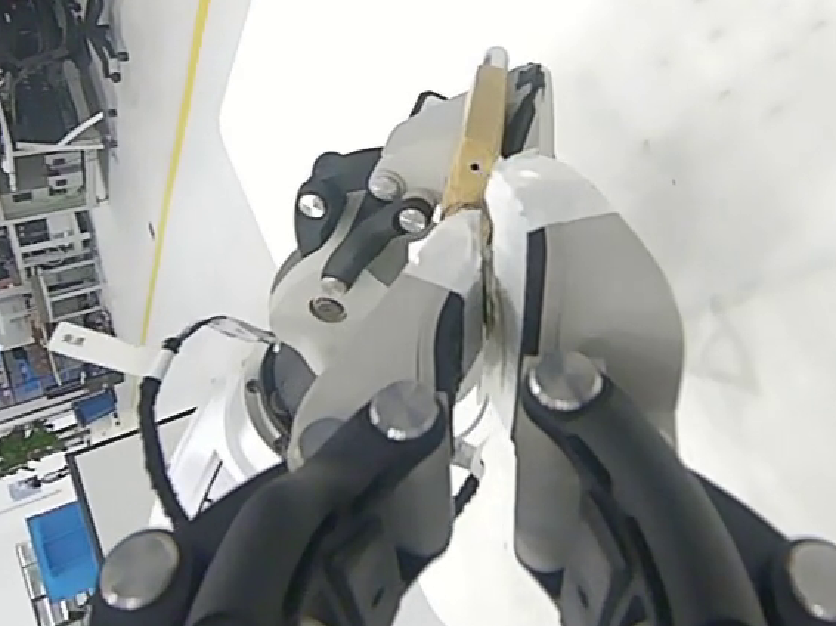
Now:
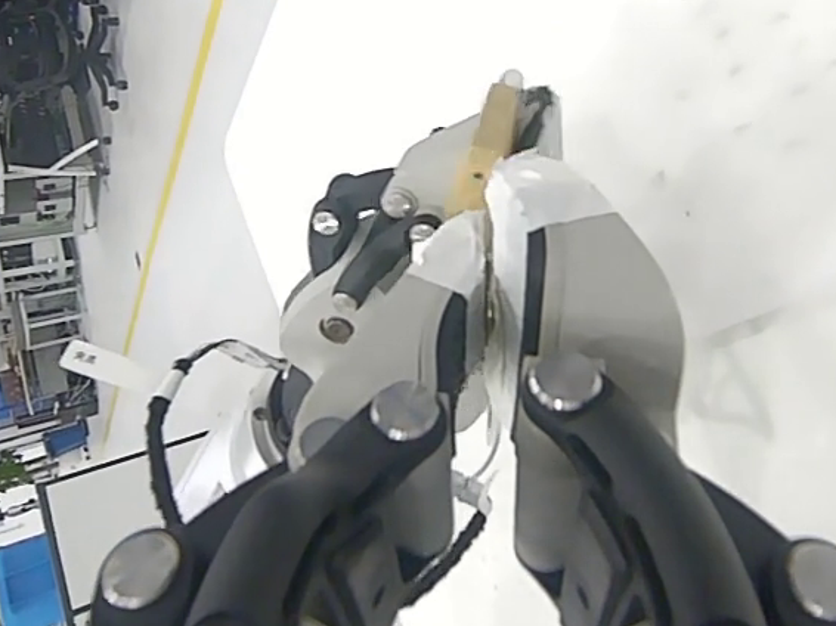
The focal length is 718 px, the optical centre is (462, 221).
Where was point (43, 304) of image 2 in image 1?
[63, 278]
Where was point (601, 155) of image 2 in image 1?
[588, 128]
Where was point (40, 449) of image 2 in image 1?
[71, 417]
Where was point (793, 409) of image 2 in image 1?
[786, 374]
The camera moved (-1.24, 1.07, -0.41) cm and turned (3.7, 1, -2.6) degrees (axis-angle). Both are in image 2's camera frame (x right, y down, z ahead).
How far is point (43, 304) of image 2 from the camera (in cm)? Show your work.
In image 1: (63, 278)
Lens distortion: too large to triangulate
Depth ≈ 624.6 cm
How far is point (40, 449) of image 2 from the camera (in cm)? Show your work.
In image 1: (71, 417)
Lens distortion: too large to triangulate
Depth ≈ 628.9 cm
